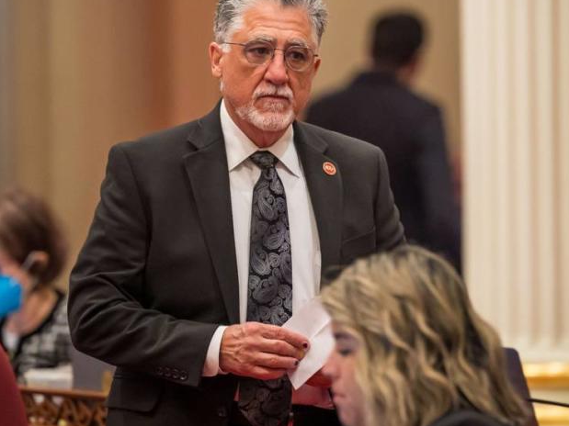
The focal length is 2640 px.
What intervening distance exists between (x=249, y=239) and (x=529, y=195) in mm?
3728

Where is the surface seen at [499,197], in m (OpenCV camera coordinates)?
(0.69, -0.05, 8.44)

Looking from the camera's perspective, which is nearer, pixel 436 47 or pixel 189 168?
pixel 189 168

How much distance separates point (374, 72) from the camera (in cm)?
995

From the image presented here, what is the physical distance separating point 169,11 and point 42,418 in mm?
5318

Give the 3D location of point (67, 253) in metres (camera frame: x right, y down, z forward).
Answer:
(-0.69, 0.13, 8.36)

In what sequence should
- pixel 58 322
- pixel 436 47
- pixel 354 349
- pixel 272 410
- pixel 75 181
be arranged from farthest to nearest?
pixel 436 47 → pixel 75 181 → pixel 58 322 → pixel 272 410 → pixel 354 349

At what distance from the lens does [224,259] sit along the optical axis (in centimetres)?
470

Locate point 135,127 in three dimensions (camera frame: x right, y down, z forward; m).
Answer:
(-0.68, -0.39, 12.01)

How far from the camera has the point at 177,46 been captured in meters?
11.9

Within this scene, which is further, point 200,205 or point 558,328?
point 558,328

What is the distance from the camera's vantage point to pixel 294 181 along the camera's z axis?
490 centimetres

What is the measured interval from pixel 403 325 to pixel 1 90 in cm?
911

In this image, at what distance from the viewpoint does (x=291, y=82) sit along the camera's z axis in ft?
15.6

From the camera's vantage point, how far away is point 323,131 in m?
5.08

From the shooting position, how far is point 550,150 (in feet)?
27.6

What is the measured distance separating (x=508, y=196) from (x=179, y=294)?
3.81 metres

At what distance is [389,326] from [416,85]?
11.6 m

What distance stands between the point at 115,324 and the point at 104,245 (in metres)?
0.16

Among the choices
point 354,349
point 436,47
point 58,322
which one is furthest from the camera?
point 436,47

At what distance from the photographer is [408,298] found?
153 inches

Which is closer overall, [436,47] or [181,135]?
[181,135]

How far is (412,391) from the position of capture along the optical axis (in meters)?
3.83
